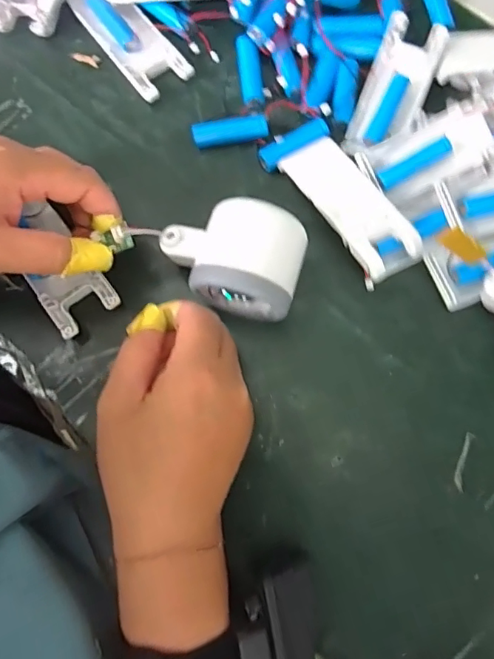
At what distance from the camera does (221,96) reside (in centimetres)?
36.2

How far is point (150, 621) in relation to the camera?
24.6cm

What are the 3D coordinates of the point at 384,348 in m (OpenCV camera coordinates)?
(0.088, 0.011, 0.311)

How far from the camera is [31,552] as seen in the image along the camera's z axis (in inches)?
11.01

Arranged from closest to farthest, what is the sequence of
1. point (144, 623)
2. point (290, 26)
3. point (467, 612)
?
point (144, 623) < point (467, 612) < point (290, 26)

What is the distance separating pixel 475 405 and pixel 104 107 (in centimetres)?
31.9

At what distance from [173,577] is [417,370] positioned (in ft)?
0.578

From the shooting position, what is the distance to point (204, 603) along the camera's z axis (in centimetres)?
25.2

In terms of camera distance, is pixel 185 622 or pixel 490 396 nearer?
pixel 185 622

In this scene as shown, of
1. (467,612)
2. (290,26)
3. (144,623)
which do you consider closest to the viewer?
(144,623)

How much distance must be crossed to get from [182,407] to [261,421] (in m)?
0.069

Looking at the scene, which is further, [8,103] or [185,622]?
[8,103]

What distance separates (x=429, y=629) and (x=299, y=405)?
0.137 meters

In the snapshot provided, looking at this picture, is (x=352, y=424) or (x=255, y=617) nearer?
(x=255, y=617)

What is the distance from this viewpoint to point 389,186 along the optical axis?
12.69 inches

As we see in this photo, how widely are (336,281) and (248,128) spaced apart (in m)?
0.122

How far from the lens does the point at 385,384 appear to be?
0.307 metres

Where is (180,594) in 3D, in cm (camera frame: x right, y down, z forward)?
(-2.9, 12.2, 24.8)

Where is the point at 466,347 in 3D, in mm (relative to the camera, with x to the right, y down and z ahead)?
(140, 10, 310)

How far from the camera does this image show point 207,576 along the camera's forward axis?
0.255 metres

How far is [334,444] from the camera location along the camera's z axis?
0.300 metres

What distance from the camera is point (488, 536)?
0.286 metres

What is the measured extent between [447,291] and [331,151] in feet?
0.387
